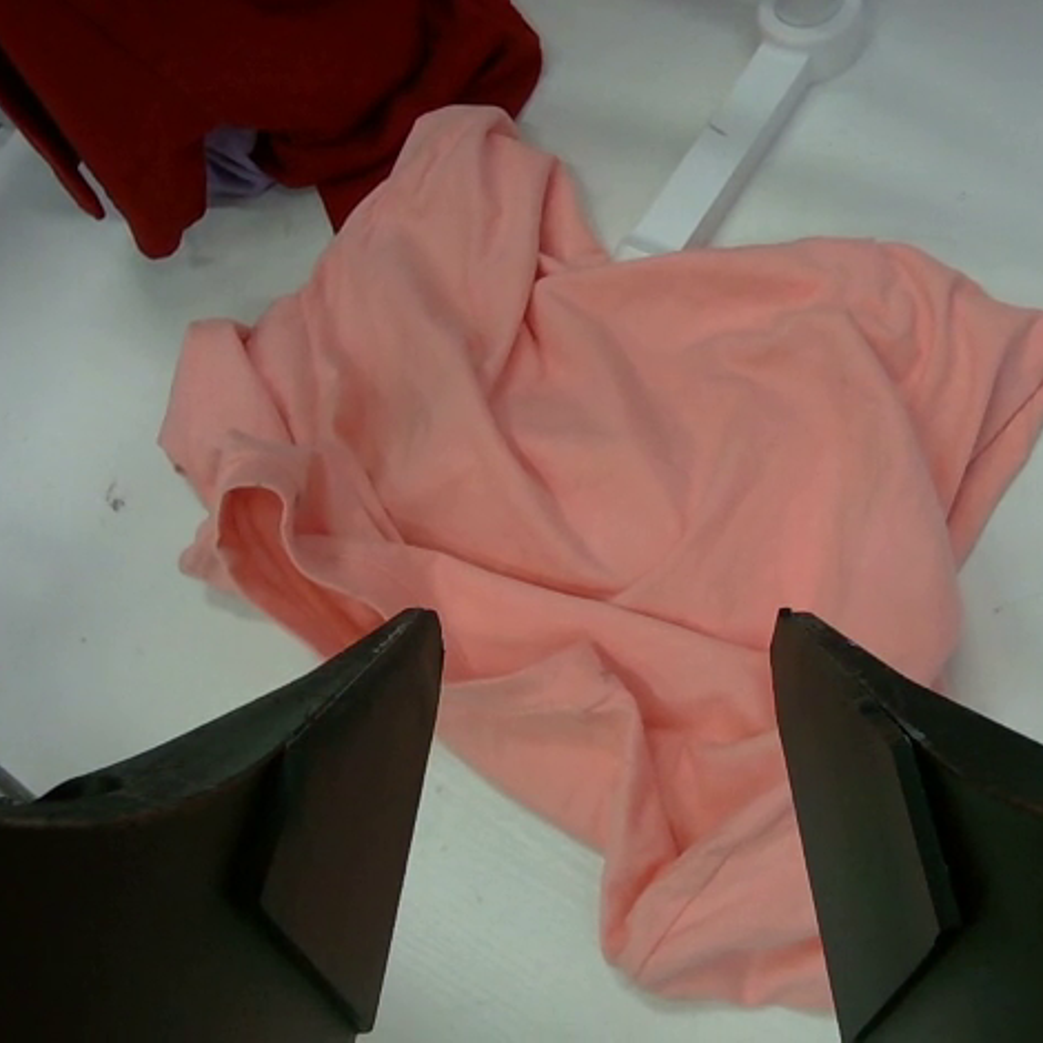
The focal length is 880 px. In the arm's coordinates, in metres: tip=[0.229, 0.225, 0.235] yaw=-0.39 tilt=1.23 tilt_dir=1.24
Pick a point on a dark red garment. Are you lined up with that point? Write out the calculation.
Dark red garment: pixel (114, 72)
Going straight down, the gripper lands at: (715, 753)
Error right in the picture ≈ -0.258 m
Error up in the picture ≈ 0.307 m
Picture right, in the arm's axes = (cos(yaw), sin(yaw)) = (cos(-0.39), sin(-0.39)) = (0.925, -0.380)
Picture up, in the arm's axes = (-sin(yaw), cos(yaw)) = (0.380, 0.925)
Move = error right × picture right + error up × picture up = -0.258 × (0.925, -0.380) + 0.307 × (0.380, 0.925) = (-0.122, 0.382) m
New position = tip + move = (0.229, 0.225) + (-0.122, 0.382) = (0.107, 0.607) m
Distance to move = √((-0.122)² + 0.382²) = 0.401 m
Lined up (within 0.02 m)? 0.401 ≥ 0.02, so no
